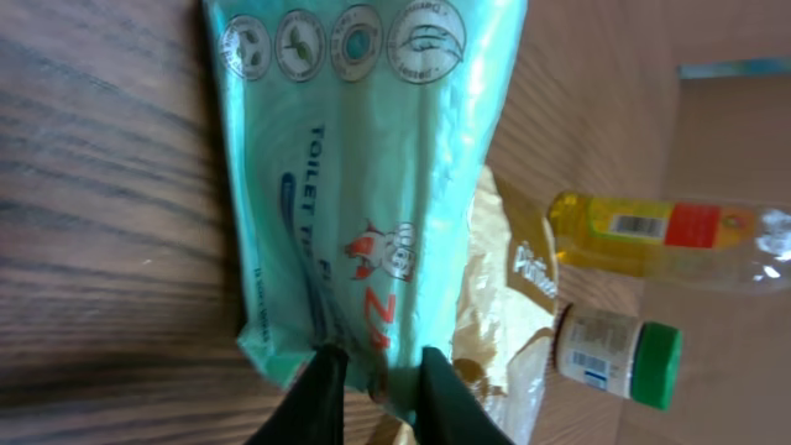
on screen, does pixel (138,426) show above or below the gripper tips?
below
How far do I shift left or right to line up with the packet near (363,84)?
left 6mm
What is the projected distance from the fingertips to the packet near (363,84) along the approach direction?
14mm
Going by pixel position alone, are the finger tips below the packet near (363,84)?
yes
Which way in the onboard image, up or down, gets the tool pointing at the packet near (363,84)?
up
